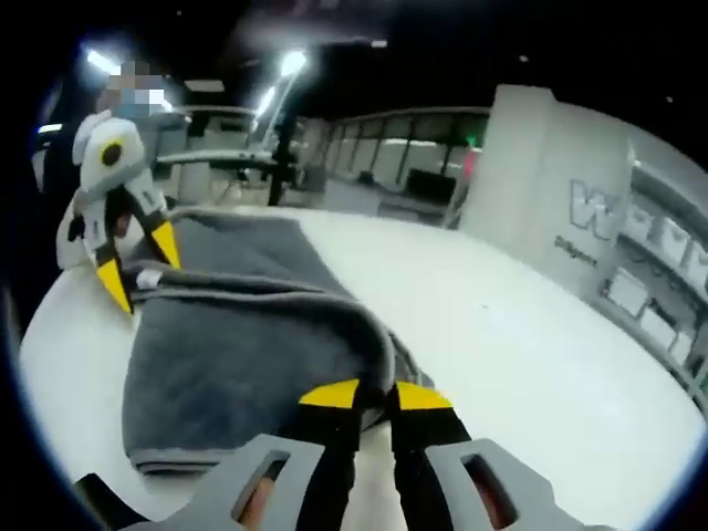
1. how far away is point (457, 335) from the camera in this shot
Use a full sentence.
Point (457, 335) has a depth from the camera of 22.8 centimeters.
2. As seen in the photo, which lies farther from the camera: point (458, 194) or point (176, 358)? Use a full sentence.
Comparing point (176, 358) and point (458, 194), the more distant object is point (458, 194).
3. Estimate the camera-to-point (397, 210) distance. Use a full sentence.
Relative to the camera, point (397, 210) sits at a depth of 223.2 centimeters.
